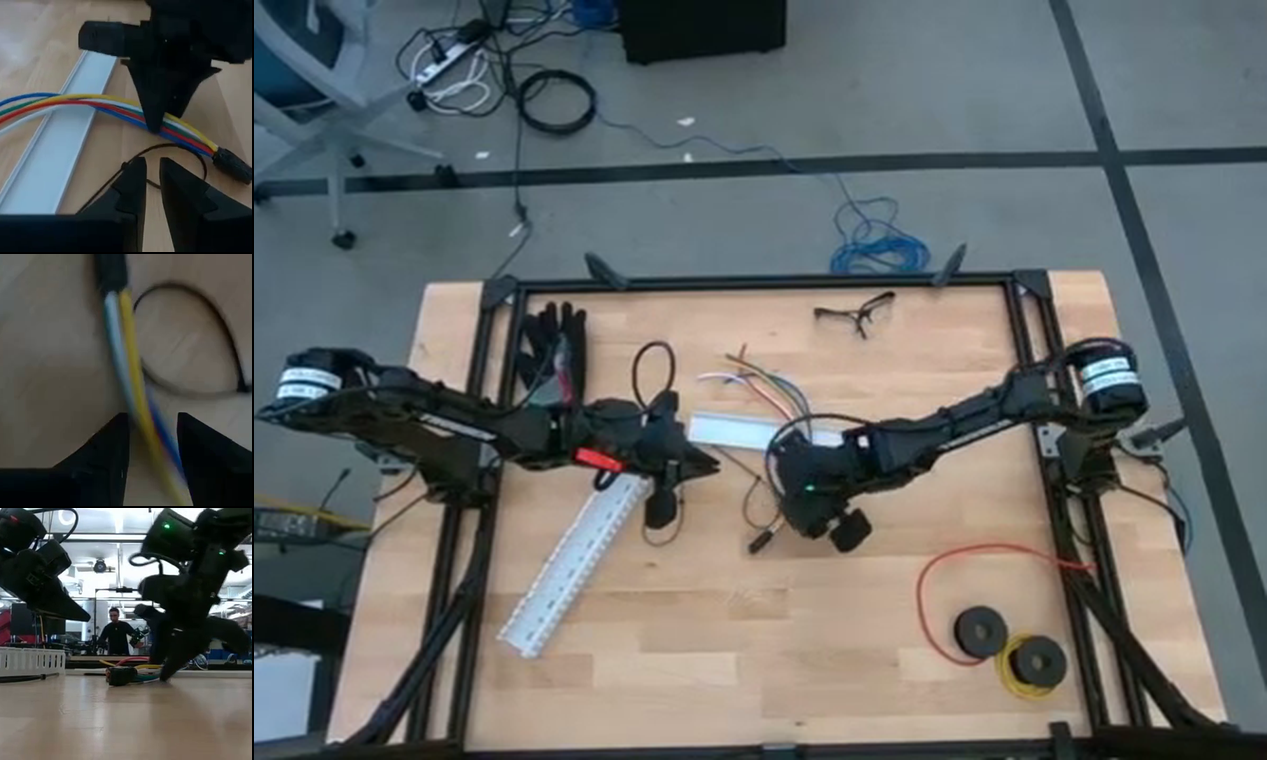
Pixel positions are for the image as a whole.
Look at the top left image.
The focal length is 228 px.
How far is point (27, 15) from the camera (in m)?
0.431
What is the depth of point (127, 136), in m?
0.247
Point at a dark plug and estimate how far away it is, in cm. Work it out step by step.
Pixel: (236, 166)
Endpoints: (229, 175), (241, 159)
Size in the image = √((241 - 229)² + (175 - 159)²) = 20 px
Real size ≈ 1.8 cm
Depth = focal length × real size / size in the image = 228 × 1.8 / 20 = 20.5 cm
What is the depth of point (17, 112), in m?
0.249
